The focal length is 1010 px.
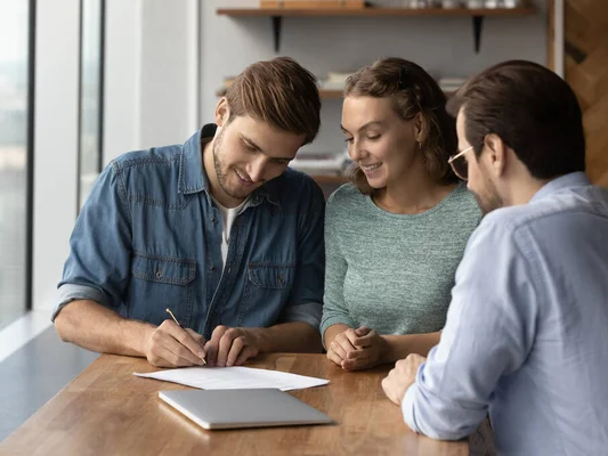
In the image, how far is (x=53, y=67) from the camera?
527 centimetres

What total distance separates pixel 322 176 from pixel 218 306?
283cm

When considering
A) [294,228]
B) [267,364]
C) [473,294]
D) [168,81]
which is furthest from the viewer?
[168,81]

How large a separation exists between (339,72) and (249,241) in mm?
3251

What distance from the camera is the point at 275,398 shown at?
1.77 m

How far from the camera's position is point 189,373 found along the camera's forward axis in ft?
6.47

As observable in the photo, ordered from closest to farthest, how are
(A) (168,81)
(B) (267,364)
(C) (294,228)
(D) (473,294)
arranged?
(D) (473,294), (B) (267,364), (C) (294,228), (A) (168,81)

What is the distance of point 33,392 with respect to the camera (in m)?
3.61

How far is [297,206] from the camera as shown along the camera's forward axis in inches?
99.1

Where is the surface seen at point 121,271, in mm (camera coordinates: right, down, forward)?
(-428, 103, 2371)

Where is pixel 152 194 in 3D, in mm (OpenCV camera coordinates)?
(-360, -80, 2396)

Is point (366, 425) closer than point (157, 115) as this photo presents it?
Yes

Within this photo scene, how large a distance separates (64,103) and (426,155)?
11.1 ft

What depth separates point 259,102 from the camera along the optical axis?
87.9 inches

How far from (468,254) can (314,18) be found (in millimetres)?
4321

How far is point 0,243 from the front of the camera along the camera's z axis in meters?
4.74

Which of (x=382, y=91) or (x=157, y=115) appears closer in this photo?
(x=382, y=91)

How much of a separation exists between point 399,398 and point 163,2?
177 inches

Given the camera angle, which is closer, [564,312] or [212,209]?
[564,312]

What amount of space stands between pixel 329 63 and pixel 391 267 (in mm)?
3450

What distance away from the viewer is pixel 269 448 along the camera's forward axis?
153cm

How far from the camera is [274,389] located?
1.83 metres

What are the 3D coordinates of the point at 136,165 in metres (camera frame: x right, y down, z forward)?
(-0.40, -0.15, 2.40)
